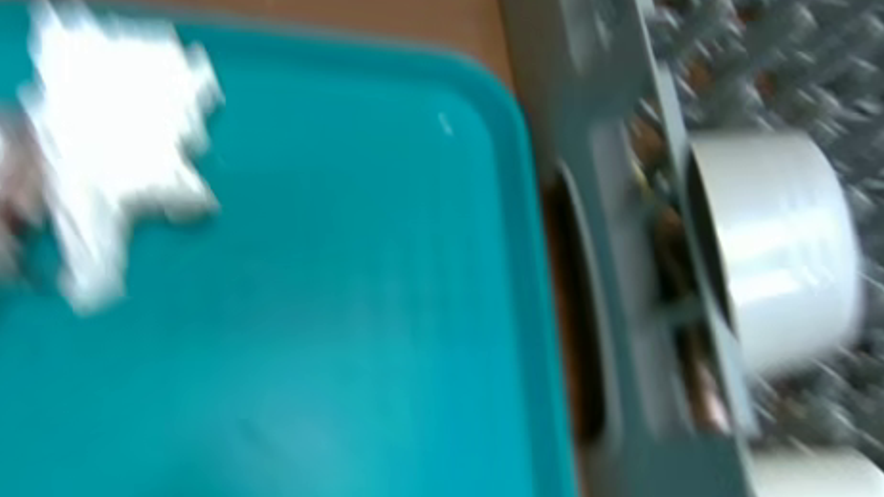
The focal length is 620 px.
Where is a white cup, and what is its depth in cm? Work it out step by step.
Position in the image: (773, 216)
Endpoints: (745, 132), (816, 360)
Apparent size = √((816 − 745)² + (360 − 132)²) = 239 px
Real size ≈ 9.9 cm
Distance from the camera = focal length × real size ÷ apparent size = 620 × 9.9 ÷ 239 = 25.7 cm
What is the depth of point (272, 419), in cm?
28.1
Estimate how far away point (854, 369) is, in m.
0.374
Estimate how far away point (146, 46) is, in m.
0.272
